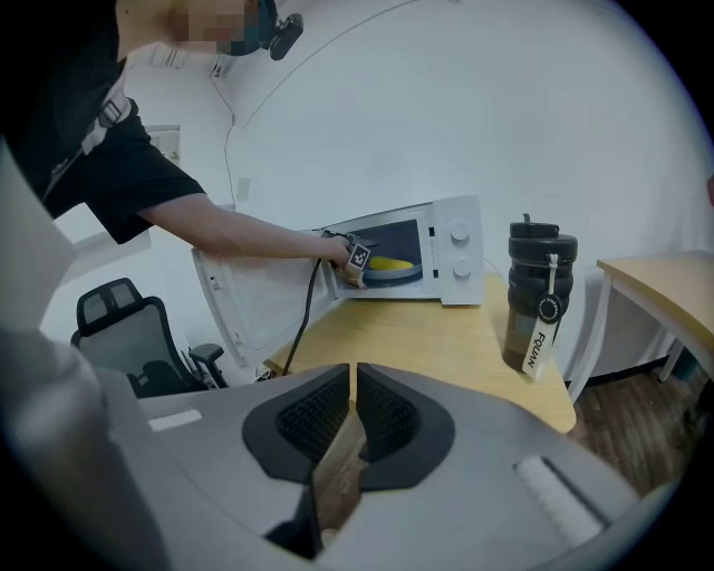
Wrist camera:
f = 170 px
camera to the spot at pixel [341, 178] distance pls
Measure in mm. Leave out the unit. 730
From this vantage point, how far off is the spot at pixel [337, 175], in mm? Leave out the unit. 736
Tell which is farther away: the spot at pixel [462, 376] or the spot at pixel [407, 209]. spot at pixel [407, 209]
